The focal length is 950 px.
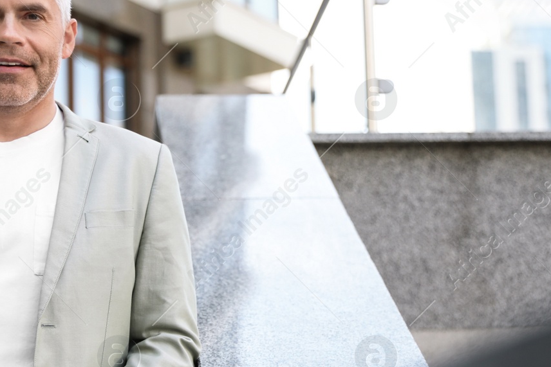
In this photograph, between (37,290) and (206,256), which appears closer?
(37,290)

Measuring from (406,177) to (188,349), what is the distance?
2.83 meters

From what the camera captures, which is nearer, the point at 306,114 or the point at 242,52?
the point at 306,114

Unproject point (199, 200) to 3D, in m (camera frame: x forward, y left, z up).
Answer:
(3.37, 0.27, -0.06)

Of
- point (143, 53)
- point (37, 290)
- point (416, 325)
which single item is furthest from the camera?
point (143, 53)

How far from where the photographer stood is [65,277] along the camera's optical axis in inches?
72.0

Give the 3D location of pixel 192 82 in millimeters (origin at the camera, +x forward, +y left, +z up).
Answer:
(16347, 1417, 1725)

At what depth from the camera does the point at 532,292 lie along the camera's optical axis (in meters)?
4.17

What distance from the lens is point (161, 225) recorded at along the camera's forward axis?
1943 mm

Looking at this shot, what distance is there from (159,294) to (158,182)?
0.26 m

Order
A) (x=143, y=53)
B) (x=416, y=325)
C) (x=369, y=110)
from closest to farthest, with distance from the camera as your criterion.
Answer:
1. (x=416, y=325)
2. (x=369, y=110)
3. (x=143, y=53)

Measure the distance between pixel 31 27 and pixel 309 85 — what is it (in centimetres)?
385

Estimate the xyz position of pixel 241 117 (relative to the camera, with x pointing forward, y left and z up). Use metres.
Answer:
(4.39, 0.16, 0.30)

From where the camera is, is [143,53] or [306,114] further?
[143,53]

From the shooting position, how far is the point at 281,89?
676 cm

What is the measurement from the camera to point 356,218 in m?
4.35

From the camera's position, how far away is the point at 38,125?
2.08 metres

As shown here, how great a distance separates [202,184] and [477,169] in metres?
1.62

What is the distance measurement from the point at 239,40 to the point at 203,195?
12749mm

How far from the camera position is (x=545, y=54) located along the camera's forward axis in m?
5.20

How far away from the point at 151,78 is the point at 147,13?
1013 mm

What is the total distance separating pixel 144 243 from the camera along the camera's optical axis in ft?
6.32

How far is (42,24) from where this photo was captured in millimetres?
2002
